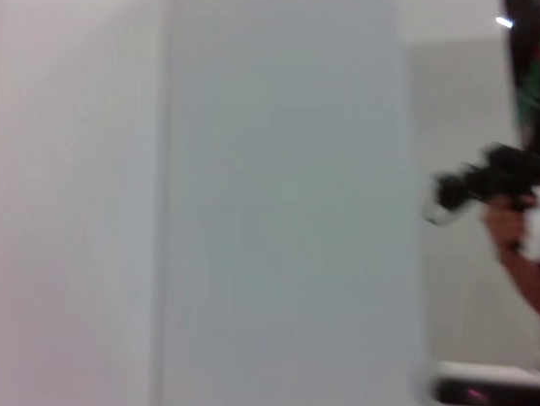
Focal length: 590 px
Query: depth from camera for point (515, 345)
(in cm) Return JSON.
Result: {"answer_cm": 162.1}
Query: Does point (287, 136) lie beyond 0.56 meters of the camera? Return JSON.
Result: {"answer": true}
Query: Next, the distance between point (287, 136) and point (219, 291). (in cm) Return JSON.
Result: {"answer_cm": 25.6}
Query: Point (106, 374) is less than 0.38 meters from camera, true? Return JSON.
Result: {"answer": false}
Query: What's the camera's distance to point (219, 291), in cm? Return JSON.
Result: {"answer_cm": 86.4}
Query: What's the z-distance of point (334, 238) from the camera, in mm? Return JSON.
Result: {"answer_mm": 857}
